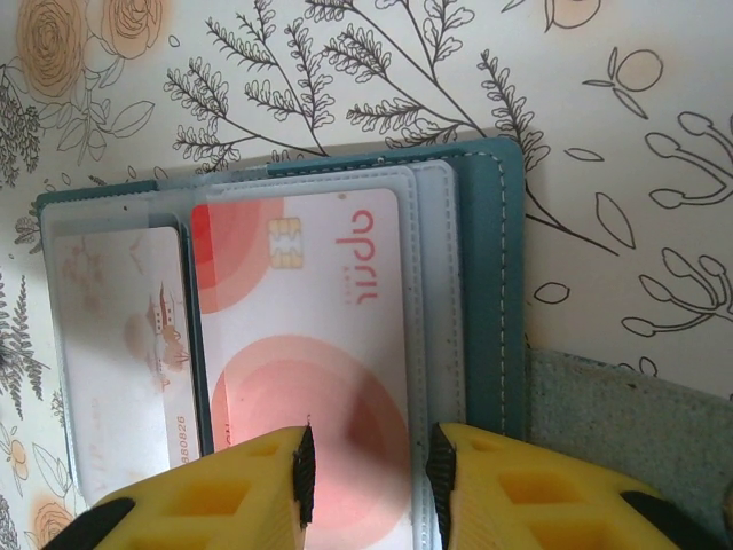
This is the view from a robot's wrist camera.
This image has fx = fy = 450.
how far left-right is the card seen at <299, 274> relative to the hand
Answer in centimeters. 1.7 centimeters to the left
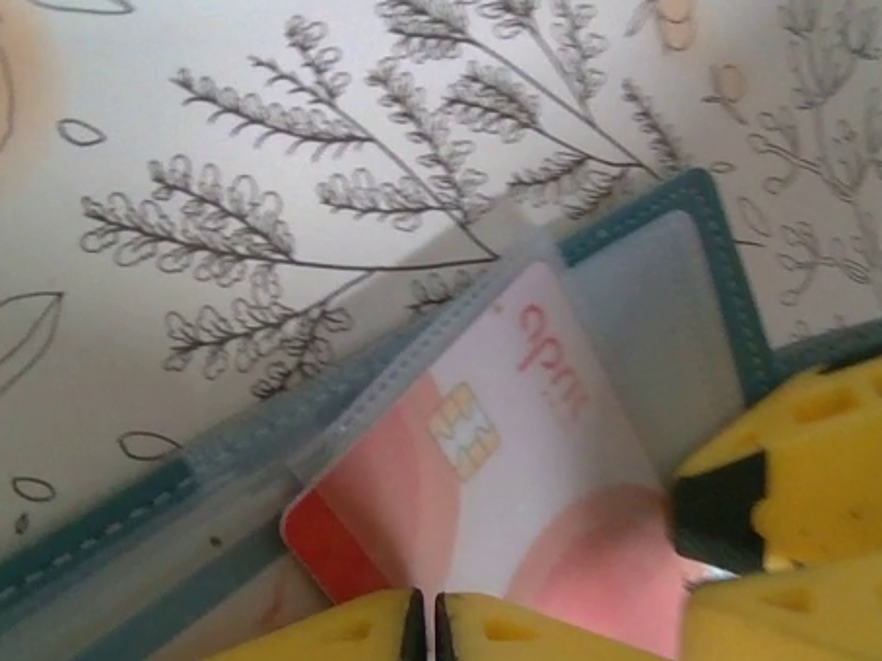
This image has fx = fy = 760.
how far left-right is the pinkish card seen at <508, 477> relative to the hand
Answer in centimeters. 1.1 centimeters to the right
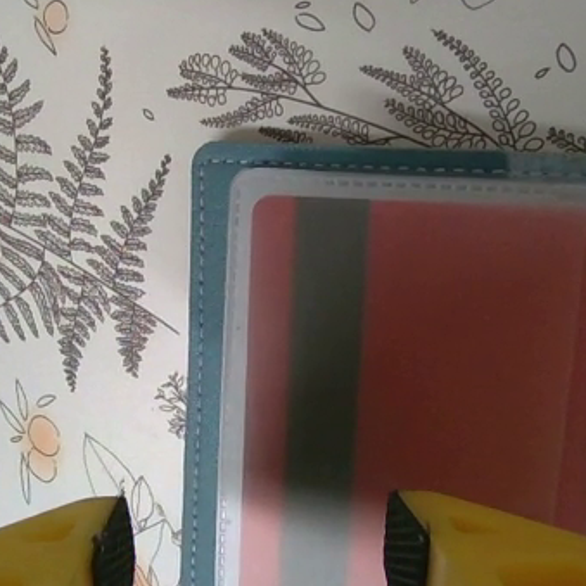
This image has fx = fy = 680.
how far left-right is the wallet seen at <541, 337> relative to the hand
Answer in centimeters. 4.3 centimeters to the right
